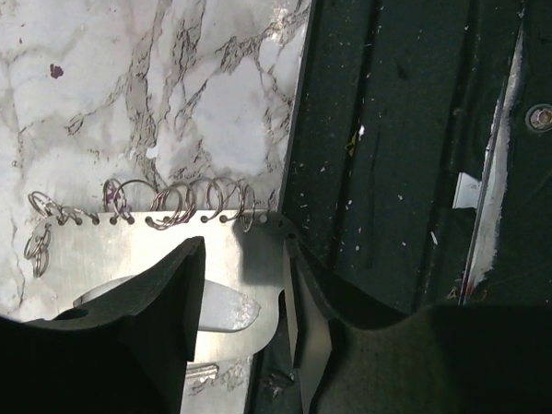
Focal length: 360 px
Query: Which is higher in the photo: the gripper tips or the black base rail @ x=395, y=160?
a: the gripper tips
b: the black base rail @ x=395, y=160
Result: b
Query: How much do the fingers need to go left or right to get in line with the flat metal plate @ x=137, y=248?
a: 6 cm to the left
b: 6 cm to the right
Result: a
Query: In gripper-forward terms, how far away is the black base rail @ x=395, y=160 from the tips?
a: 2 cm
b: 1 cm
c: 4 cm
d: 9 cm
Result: c
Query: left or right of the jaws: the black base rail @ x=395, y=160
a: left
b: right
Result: b
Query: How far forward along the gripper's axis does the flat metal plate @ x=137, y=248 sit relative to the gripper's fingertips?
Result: 3 cm.
